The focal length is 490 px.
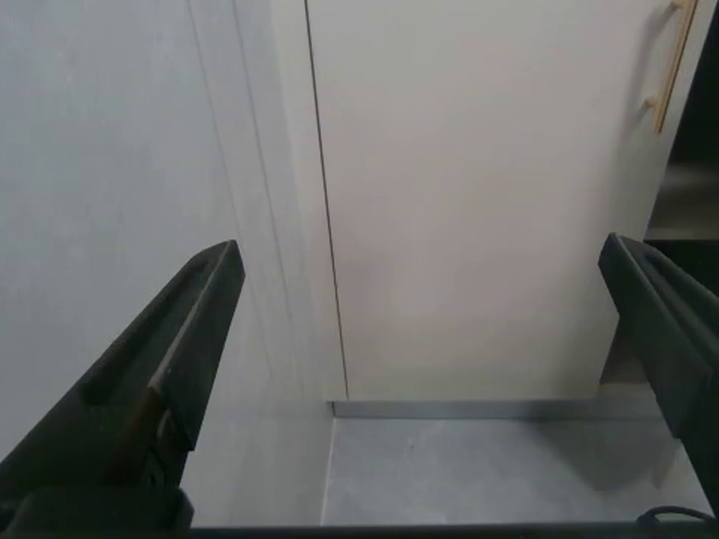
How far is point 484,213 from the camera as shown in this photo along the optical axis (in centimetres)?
59.2

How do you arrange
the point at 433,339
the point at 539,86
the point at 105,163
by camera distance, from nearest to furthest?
the point at 105,163 → the point at 539,86 → the point at 433,339

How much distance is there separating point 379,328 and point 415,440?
0.25m

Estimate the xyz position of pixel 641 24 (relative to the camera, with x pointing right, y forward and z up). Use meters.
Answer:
(0.277, 0.462, 0.241)

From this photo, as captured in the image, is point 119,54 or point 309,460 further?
point 309,460

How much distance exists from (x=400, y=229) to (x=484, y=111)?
0.570 feet

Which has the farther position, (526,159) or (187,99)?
(526,159)

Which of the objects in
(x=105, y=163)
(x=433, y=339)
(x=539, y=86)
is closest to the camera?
(x=105, y=163)

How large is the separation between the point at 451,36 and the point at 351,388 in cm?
52.8

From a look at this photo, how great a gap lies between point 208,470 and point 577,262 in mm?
504

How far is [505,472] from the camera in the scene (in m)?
0.78

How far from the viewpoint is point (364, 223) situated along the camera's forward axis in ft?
2.02

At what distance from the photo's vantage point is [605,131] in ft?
1.72

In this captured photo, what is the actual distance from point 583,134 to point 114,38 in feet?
1.55

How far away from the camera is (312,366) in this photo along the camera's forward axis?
0.68 m

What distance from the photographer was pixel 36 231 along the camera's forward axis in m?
0.18

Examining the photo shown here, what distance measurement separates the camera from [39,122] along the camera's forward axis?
18.5 centimetres

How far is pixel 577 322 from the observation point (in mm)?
671

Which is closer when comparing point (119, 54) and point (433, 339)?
point (119, 54)

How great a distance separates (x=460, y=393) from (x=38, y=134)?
695mm

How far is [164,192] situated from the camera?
0.878 ft

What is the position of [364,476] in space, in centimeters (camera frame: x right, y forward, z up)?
(0.9, 78.1, -33.5)

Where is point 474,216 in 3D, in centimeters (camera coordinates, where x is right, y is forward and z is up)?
(14.2, 59.6, 6.6)
